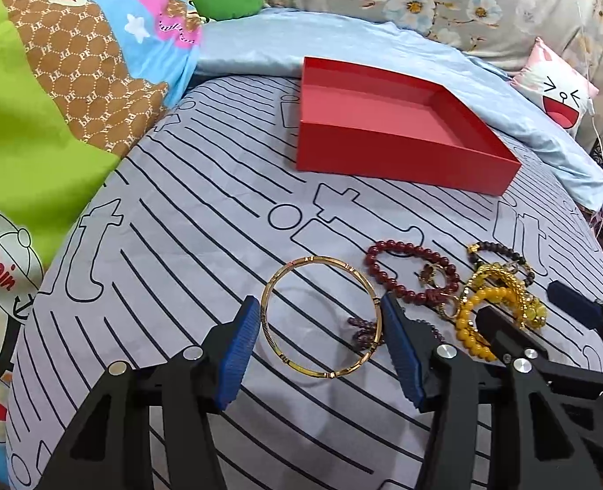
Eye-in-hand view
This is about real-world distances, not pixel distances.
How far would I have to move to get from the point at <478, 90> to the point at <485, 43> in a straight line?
About 704 mm

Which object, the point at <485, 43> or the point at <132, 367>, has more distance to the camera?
The point at <485, 43>

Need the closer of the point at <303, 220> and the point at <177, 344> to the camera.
The point at <177, 344>

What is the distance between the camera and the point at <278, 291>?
About 162 mm

